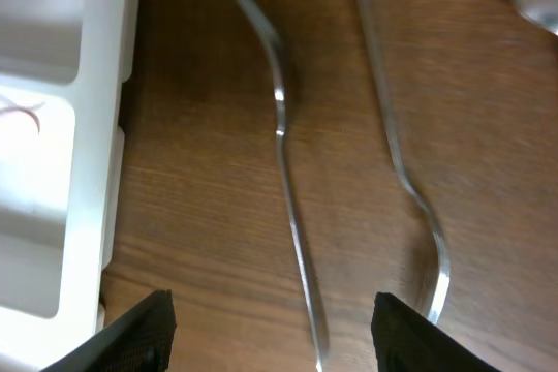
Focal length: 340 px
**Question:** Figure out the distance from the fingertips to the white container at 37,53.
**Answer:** 194 mm

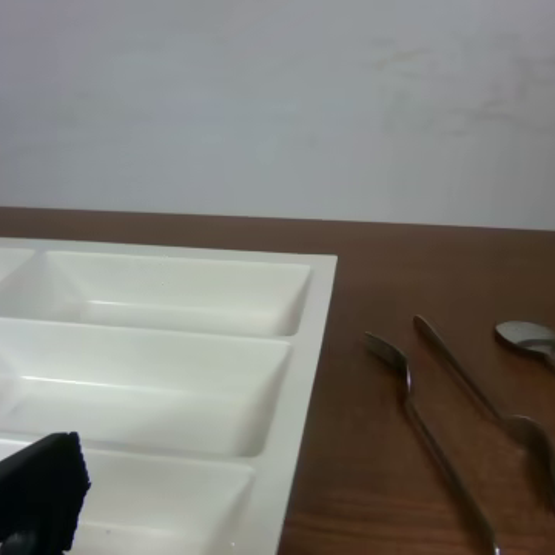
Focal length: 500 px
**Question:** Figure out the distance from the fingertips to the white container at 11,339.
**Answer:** 344 mm

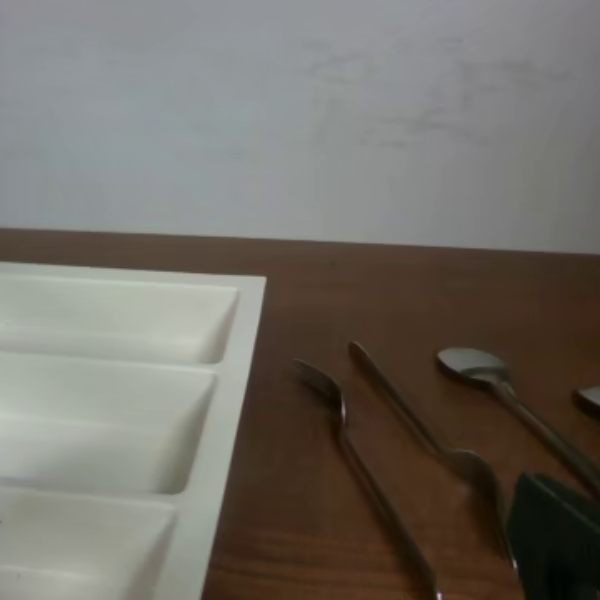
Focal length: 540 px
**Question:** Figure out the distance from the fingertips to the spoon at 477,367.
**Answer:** 353 mm

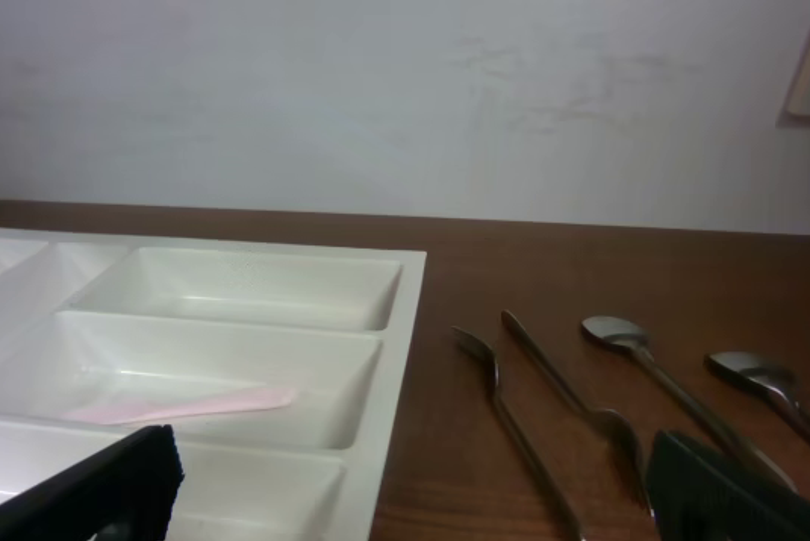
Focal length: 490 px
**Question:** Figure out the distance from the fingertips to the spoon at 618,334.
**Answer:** 353 mm

